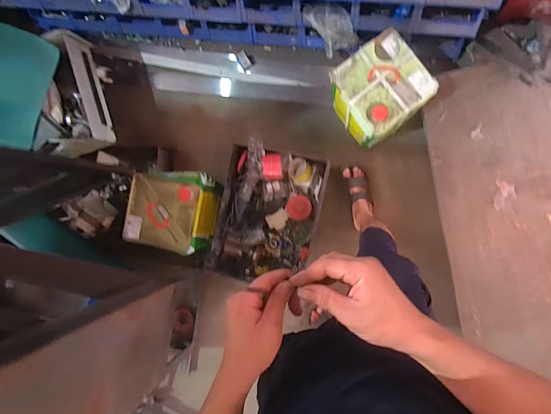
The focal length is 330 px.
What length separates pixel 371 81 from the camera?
100.1 centimetres

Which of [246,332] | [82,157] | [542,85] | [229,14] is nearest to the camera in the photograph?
[246,332]

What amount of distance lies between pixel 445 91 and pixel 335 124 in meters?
0.42

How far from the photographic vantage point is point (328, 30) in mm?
1176

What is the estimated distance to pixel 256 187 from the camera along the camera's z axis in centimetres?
135.2

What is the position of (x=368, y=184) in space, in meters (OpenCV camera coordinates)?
(0.382, -0.091, 1.323)

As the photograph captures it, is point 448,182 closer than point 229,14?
Yes

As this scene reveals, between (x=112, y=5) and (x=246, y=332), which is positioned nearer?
(x=246, y=332)

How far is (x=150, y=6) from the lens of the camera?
135.1 cm

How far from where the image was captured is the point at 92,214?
144.9 cm

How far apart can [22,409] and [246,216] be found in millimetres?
853

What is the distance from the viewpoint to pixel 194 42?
4.921ft

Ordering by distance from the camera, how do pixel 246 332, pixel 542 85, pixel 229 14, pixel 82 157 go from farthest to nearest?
pixel 82 157 → pixel 229 14 → pixel 542 85 → pixel 246 332

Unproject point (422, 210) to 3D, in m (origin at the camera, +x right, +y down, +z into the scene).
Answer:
(0.578, 0.013, 1.257)

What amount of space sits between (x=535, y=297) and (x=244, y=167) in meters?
1.12

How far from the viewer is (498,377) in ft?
1.06

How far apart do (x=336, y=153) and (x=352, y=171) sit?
4.30 inches

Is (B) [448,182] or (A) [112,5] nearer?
(B) [448,182]

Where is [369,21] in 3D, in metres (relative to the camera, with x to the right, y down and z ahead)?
(0.338, -0.662, 1.159)

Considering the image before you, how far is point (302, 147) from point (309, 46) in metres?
0.44

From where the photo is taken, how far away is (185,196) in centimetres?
111.3

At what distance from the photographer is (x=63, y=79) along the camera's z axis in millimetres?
1356

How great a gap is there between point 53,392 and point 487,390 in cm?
84.5
